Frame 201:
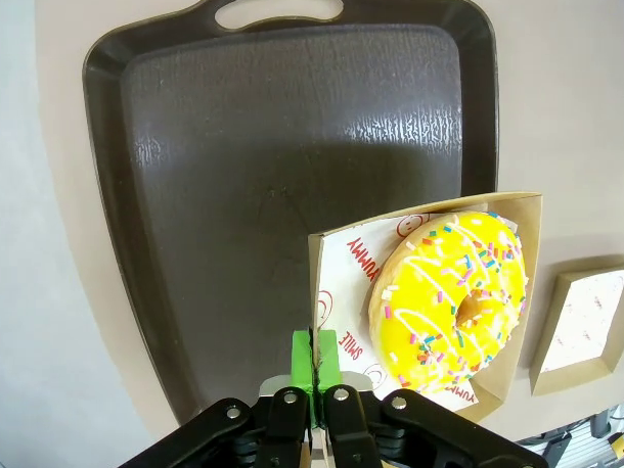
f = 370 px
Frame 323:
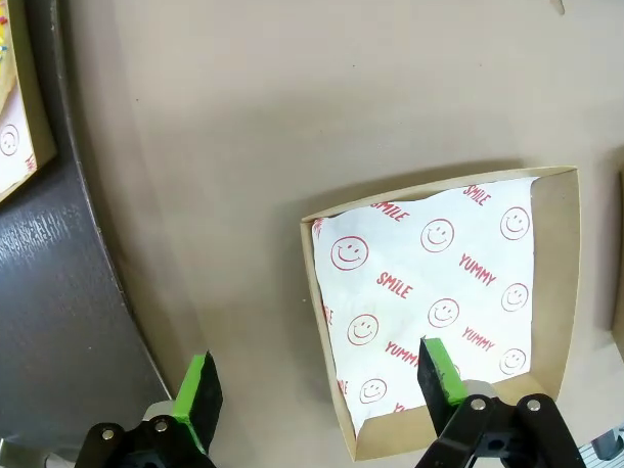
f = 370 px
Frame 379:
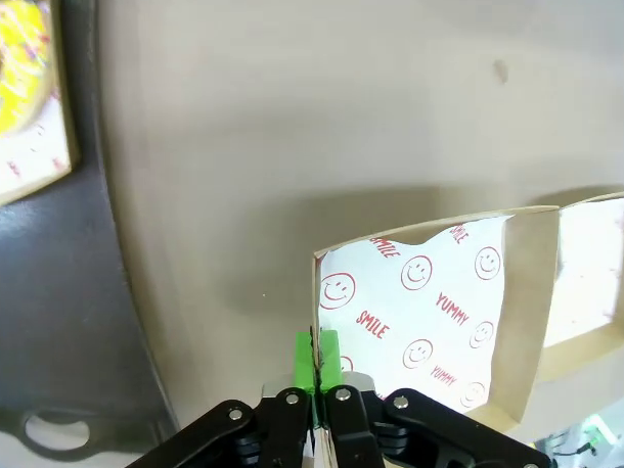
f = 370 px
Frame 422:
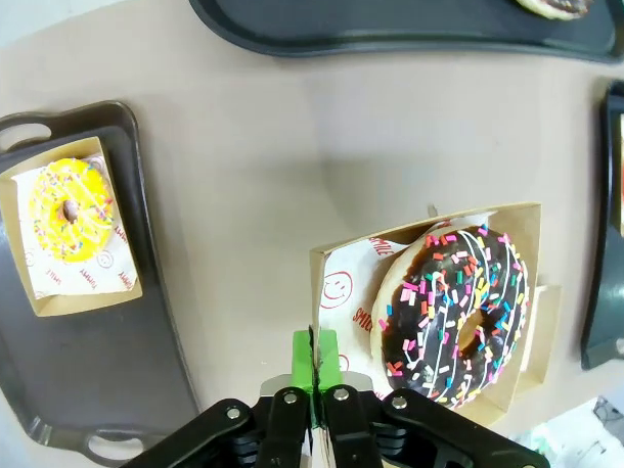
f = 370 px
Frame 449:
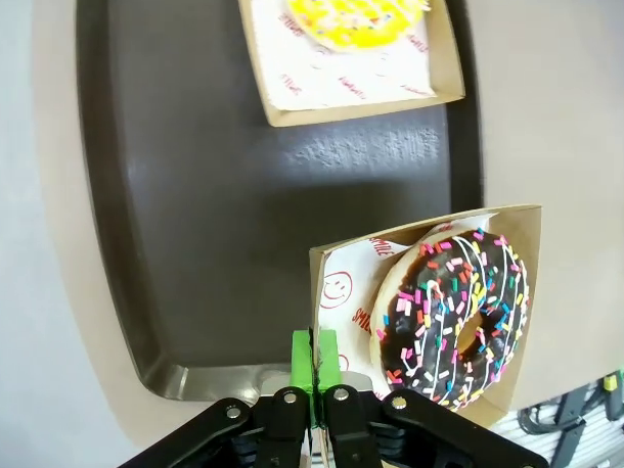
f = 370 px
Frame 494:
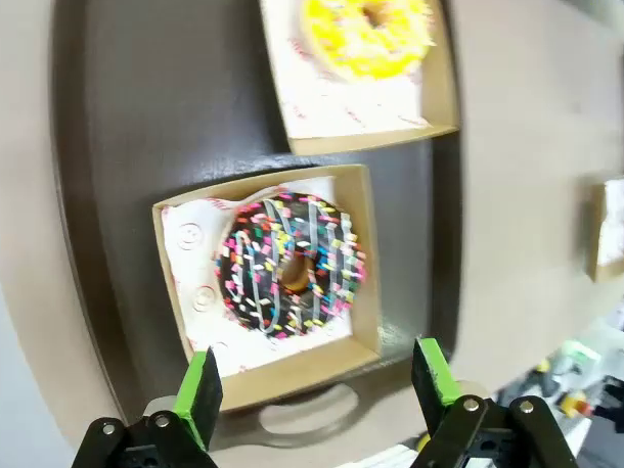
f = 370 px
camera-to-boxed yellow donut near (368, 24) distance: 211 millimeters
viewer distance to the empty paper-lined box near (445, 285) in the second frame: 186 millimeters
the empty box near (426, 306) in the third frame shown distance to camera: 170 millimeters
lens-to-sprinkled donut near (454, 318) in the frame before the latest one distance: 152 millimeters
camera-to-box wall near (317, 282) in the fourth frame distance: 139 millimeters
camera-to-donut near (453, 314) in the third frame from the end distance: 150 millimeters
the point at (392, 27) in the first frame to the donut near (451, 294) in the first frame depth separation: 75 millimeters
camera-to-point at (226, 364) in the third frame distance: 249 millimeters
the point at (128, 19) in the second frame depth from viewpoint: 148 millimeters
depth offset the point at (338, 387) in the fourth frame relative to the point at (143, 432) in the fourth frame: -271 millimeters
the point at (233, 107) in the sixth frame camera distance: 228 millimeters
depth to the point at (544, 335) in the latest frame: 425 millimeters
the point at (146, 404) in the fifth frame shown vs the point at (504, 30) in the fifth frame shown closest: The point at (504, 30) in the fifth frame shown
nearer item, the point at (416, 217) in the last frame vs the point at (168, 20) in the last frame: The point at (168, 20) in the last frame
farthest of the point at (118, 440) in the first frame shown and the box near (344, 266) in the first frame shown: The point at (118, 440) in the first frame shown
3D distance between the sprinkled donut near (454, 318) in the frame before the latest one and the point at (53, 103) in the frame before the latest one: 323 millimeters
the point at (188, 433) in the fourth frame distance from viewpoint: 82 millimeters
